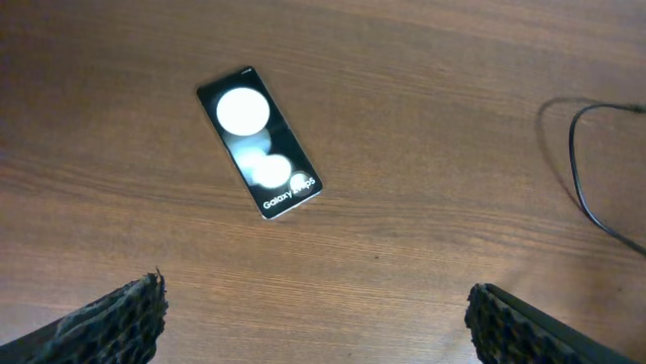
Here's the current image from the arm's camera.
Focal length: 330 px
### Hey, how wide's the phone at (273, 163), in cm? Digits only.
7.1

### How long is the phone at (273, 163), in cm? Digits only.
16.7

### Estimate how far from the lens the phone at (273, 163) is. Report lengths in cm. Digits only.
35.2

